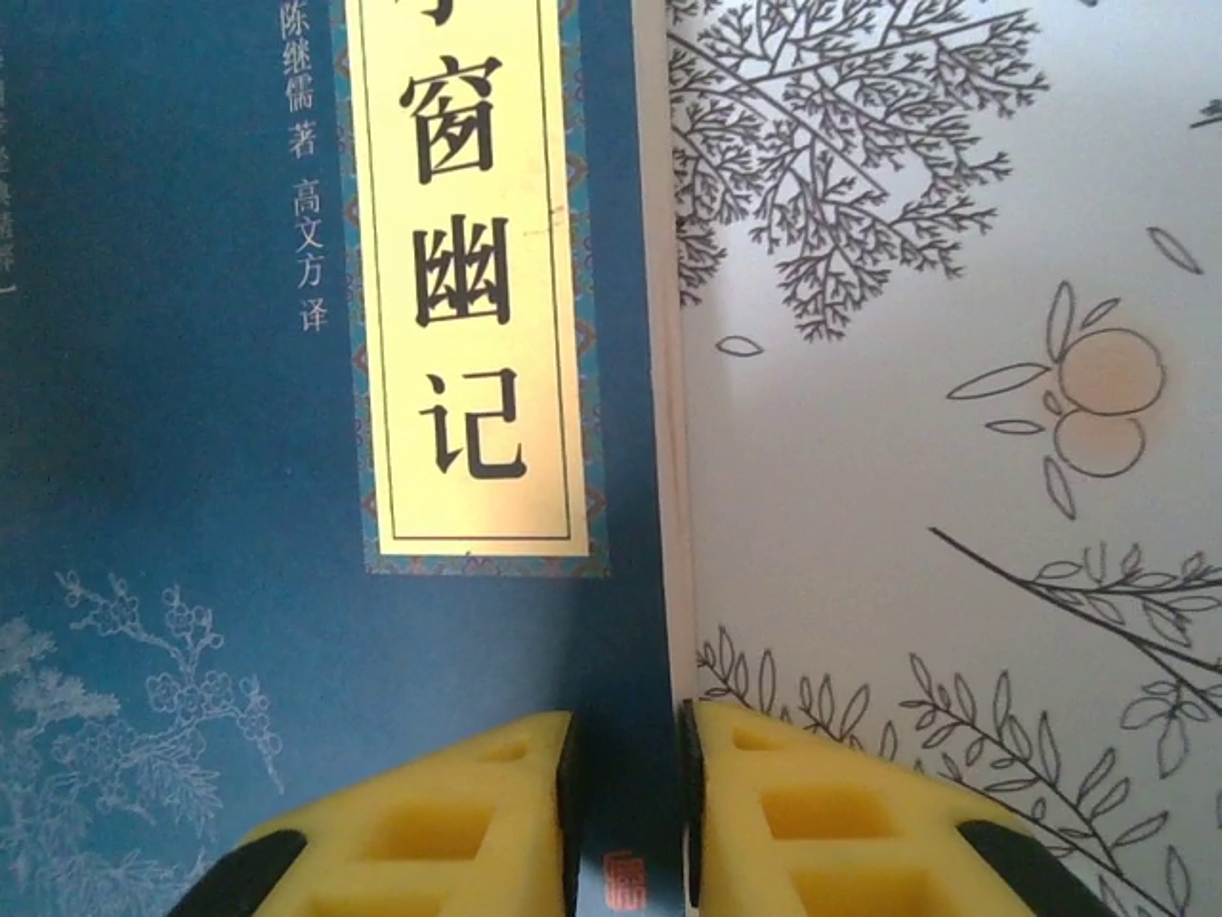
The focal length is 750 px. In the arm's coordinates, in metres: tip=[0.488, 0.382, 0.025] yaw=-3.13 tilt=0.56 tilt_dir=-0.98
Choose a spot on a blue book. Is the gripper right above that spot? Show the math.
Blue book: at (172, 384)
Spot straight below the gripper: (626, 742)
Gap right in the image ≈ -0.066 m
Gap up in the image ≈ 0.049 m
Image right, in the arm's axes = (cos(yaw), sin(yaw)) = (cos(-3.13), sin(-3.13)) = (-1.000, -0.012)
Image up, in the arm's axes = (-sin(yaw), cos(yaw)) = (0.012, -1.000)
Move = gap right × image right + gap up × image up = -0.066 × (-1.000, -0.012) + 0.049 × (0.012, -1.000) = (0.067, -0.048) m
Target = tip + move = (0.488, 0.382) + (0.067, -0.048) = (0.555, 0.334) m
Length of the move = √(0.067² + (-0.048)²) = 0.082 m
Lined up (within 0.02 m)? 0.082 ≥ 0.02, so no
